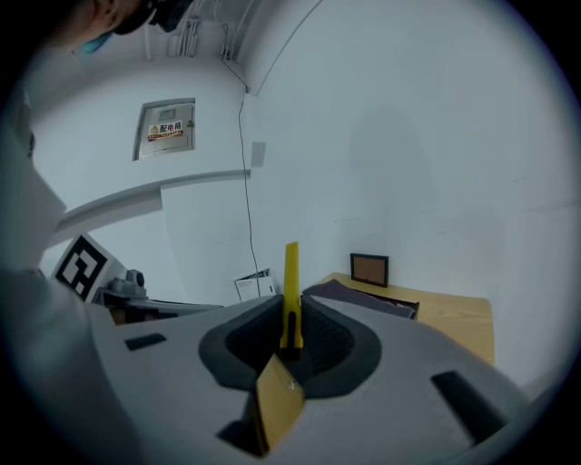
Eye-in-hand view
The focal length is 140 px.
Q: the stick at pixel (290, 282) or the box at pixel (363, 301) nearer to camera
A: stick
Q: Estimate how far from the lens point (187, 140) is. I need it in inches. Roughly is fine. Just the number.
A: 30
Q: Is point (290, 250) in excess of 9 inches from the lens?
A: no
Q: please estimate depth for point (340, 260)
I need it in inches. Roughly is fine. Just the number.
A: 23
